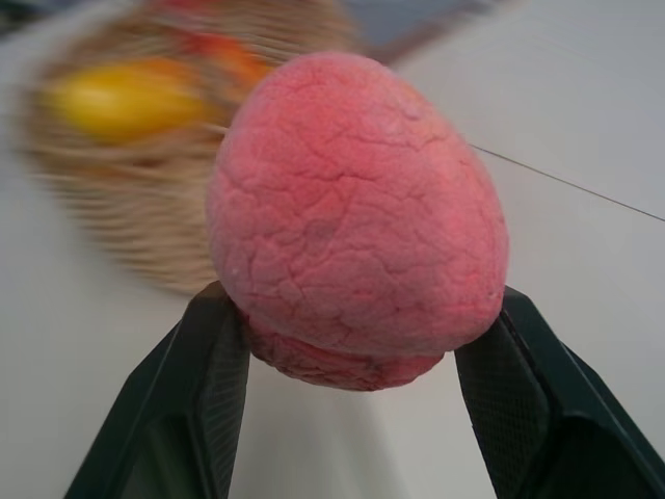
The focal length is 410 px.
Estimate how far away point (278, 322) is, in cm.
6.6
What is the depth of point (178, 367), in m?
0.062
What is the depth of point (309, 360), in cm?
7.5
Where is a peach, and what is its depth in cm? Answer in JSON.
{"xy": [353, 213], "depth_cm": 6.1}
